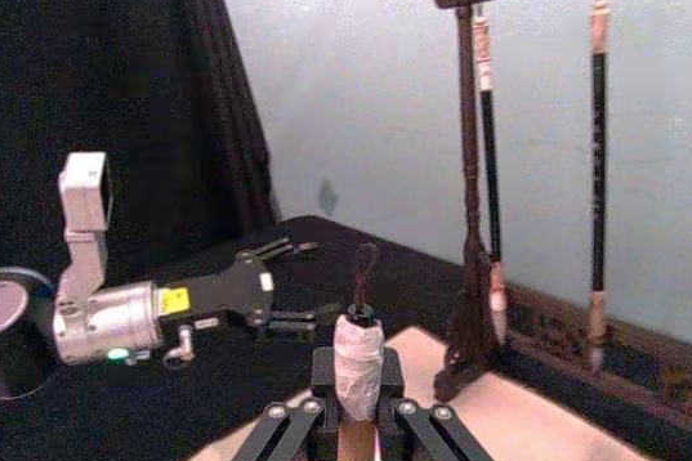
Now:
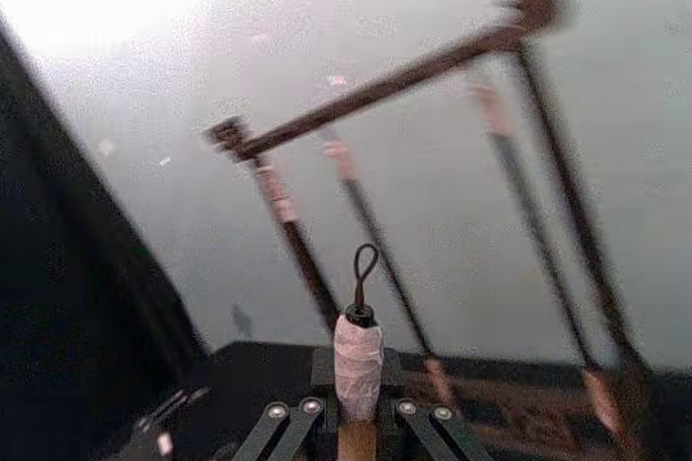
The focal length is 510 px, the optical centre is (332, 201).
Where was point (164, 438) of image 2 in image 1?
[266, 276]
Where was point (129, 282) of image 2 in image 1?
[225, 125]
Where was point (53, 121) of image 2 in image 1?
out of view
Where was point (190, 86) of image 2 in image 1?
out of view
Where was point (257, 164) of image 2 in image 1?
[468, 13]
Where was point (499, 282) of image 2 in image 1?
[658, 238]
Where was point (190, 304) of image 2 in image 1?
[276, 166]
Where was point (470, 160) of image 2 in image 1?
out of view
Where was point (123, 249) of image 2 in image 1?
[228, 90]
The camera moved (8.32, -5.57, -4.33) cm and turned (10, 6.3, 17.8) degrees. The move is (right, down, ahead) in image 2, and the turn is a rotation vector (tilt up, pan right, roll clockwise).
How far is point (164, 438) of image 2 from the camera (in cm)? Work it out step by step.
Same point in image 1: (266, 276)
Lens distortion: small
With the camera's turn undone = (266, 276) rotated by (-10, -6.3, -17.8) degrees = (247, 398)
Shift in x = 247 - 164 = 83 px
Pixels from centre = 247 - 332 = -85 px
Depth = (focal length × move right - pixels from centre × move ahead) / shift = (510 × 8.32 - (-85) × (-4.33)) / 83 = (4243.2 - 368.05) / 83 = 3875.15 / 83 = 46.7 cm
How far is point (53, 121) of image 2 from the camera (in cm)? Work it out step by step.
Same point in image 1: out of view, so can't triangulate
Estimated depth ≈ 103.3 cm
